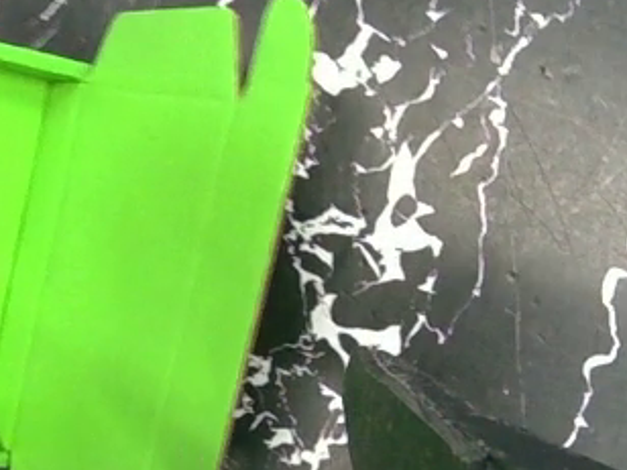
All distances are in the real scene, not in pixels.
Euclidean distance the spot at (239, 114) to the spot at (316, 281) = 3.4 inches
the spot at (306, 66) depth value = 7.1 inches
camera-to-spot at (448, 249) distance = 10.4 inches
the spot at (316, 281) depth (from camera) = 10.6 inches
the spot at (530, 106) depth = 10.3 inches
